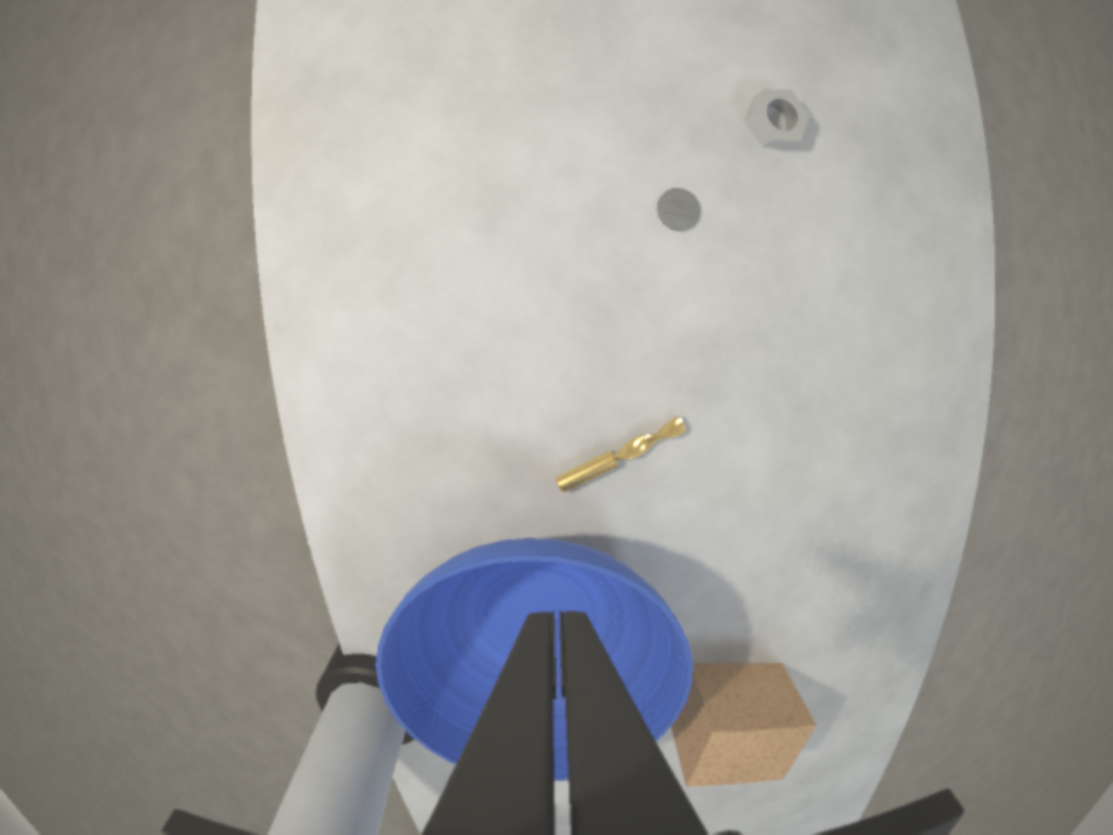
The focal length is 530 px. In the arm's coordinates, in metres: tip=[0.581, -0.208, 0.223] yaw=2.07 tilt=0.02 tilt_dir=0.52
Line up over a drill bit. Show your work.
Drill bit: at (623, 453)
Going straight down, the gripper lands at: (551, 418)
Offset right in the image ~ 0.042 m
Offset up in the image ~ -0.019 m
Image right, in the arm's axes = (cos(yaw), sin(yaw)) = (cos(2.07), sin(2.07)) = (-0.479, 0.878)
Image up, in the arm's axes = (-sin(yaw), cos(yaw)) = (-0.878, -0.479)
Move = offset right * image right + offset up * image up = 0.042 * (-0.479, 0.878) + (-0.019) * (-0.878, -0.479) = (-0.003, 0.046) m
Goal = tip + move = (0.581, -0.208) + (-0.003, 0.046) = (0.578, -0.162) m
Length of the move = sqrt((-0.003)**2 + 0.046**2) = 0.046 m
Already lined up (within 0.02 m)? 0.046 >= 0.02, so no
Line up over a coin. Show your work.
Coin: at (679, 209)
Going straight down, the gripper lands at: (551, 418)
Offset right in the image ~ 0.076 m
Offset up in the image ~ 0.120 m
Image right, in the arm's axes = (cos(yaw), sin(yaw)) = (cos(2.07), sin(2.07)) = (-0.479, 0.878)
Image up, in the arm's axes = (-sin(yaw), cos(yaw)) = (-0.878, -0.479)
Move = offset right * image right + offset up * image up = 0.076 * (-0.479, 0.878) + 0.120 * (-0.878, -0.479) = (-0.142, 0.009) m
Goal = tip + move = (0.581, -0.208) + (-0.142, 0.009) = (0.439, -0.199) m
Length of the move = sqrt((-0.142)**2 + 0.009**2) = 0.142 m
Already lined up (within 0.02 m)? 0.142 >= 0.02, so no
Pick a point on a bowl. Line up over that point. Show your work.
Bowl: at (486, 618)
Going straight down, the gripper lands at: (551, 418)
Offset right in the image ~ -0.048 m
Offset up in the image ~ -0.138 m
Image right, in the arm's axes = (cos(yaw), sin(yaw)) = (cos(2.07), sin(2.07)) = (-0.479, 0.878)
Image up, in the arm's axes = (-sin(yaw), cos(yaw)) = (-0.878, -0.479)
Move = offset right * image right + offset up * image up = -0.048 * (-0.479, 0.878) + (-0.138) * (-0.878, -0.479) = (0.144, 0.024) m
Goal = tip + move = (0.581, -0.208) + (0.144, 0.024) = (0.725, -0.184) m
Length of the move = sqrt(0.144**2 + 0.024**2) = 0.146 m
Already lined up (within 0.02 m)? 0.146 >= 0.02, so no
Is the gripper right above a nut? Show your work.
Nut: at (788, 112)
Going straight down, the gripper lands at: (551, 418)
Offset right in the image ~ 0.145 m
Offset up in the image ~ 0.185 m
Image right, in the arm's axes = (cos(yaw), sin(yaw)) = (cos(2.07), sin(2.07)) = (-0.479, 0.878)
Image up, in the arm's axes = (-sin(yaw), cos(yaw)) = (-0.878, -0.479)
Move = offset right * image right + offset up * image up = 0.145 * (-0.479, 0.878) + 0.185 * (-0.878, -0.479) = (-0.232, 0.039) m
Goal = tip + move = (0.581, -0.208) + (-0.232, 0.039) = (0.349, -0.169) m
Length of the move = sqrt((-0.232)**2 + 0.039**2) = 0.235 m
Lined up (within 0.02 m)? 0.235 >= 0.02, so no
